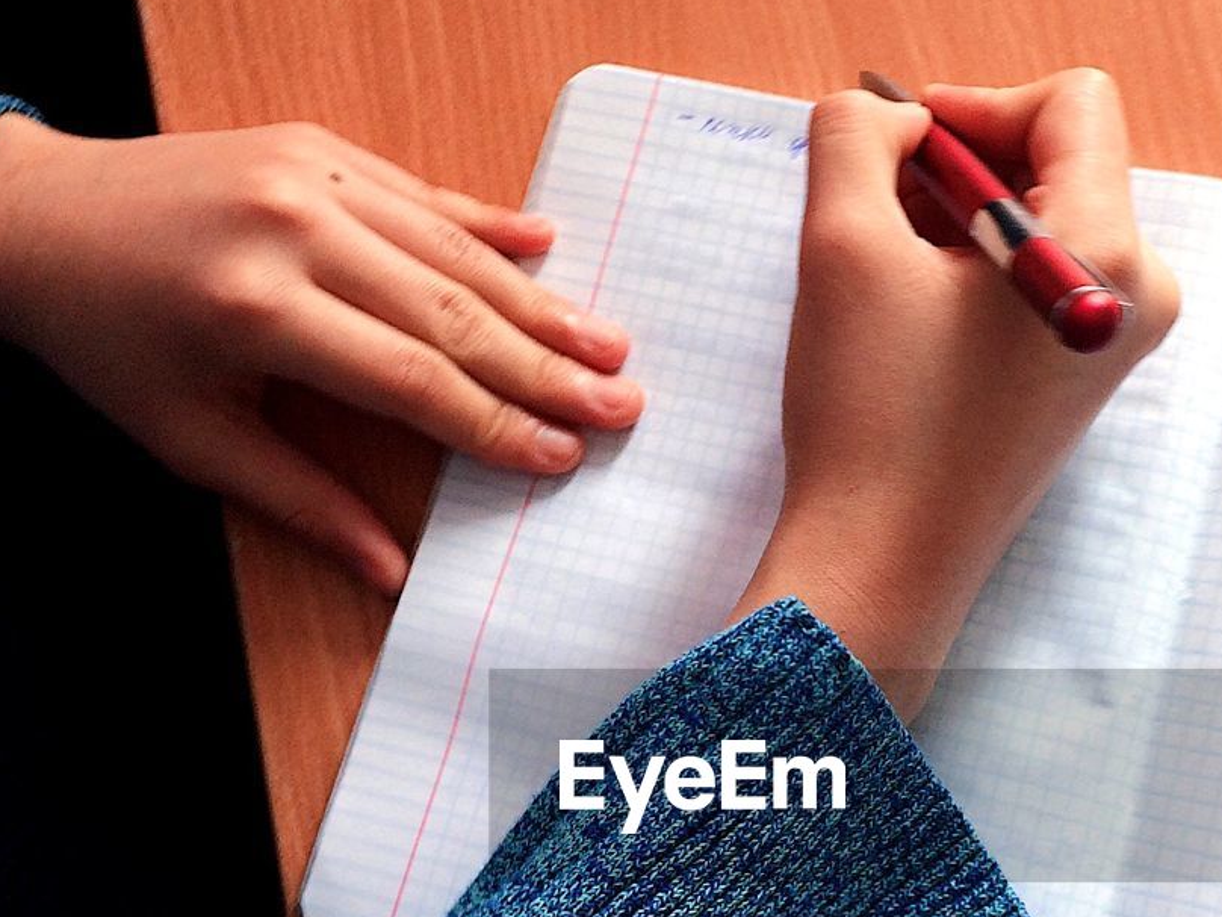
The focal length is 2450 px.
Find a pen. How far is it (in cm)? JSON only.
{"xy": [1012, 235], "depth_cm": 51.1}
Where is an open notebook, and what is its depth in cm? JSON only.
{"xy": [1088, 599], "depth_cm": 53.4}
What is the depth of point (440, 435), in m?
0.542
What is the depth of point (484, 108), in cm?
57.0
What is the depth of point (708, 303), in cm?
55.5
